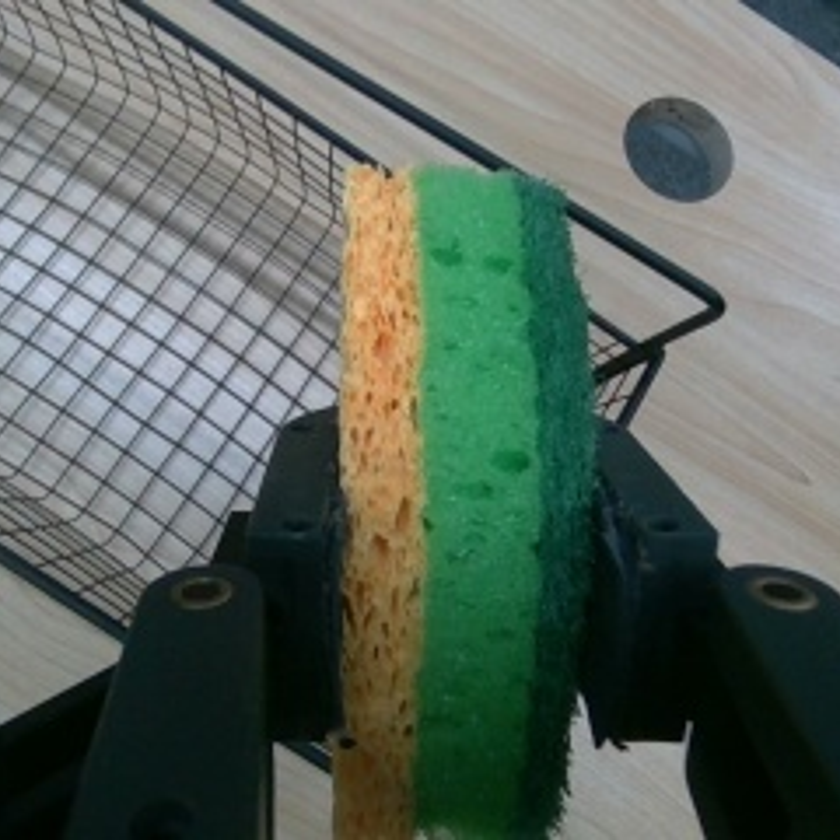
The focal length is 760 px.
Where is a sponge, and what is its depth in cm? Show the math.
Location: (463, 386)
Edges: (347, 501), (585, 503)
Size in the image = sqrt((585 - 347)**2 + (503 - 501)**2) = 238 px
Actual size ~ 2.5 cm
Distance = focal length * actual size / size in the image = 760 * 2.5 / 238 = 8.0 cm
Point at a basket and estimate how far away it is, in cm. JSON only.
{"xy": [57, 390], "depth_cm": 26.8}
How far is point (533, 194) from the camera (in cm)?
8.8
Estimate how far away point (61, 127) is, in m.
0.288
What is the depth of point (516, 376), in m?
0.079
